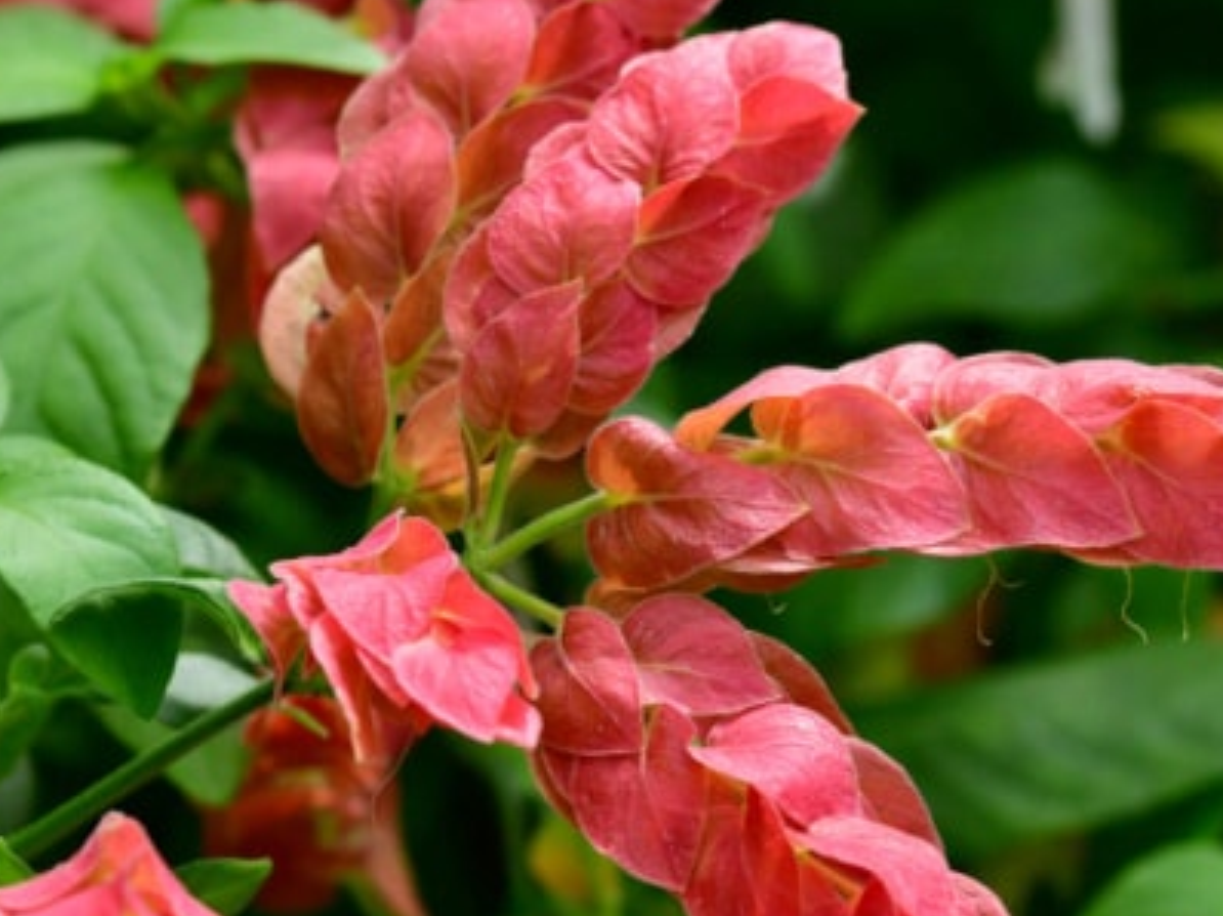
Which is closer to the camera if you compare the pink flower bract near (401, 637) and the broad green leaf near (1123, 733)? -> The pink flower bract
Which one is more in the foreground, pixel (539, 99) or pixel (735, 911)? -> Pixel (735, 911)
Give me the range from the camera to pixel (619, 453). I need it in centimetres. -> Around 33 cm
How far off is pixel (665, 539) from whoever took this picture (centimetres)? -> Around 33 cm
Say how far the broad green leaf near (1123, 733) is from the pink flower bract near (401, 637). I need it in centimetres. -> Around 21 cm
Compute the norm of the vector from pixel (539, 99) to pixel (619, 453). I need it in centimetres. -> Around 6 cm
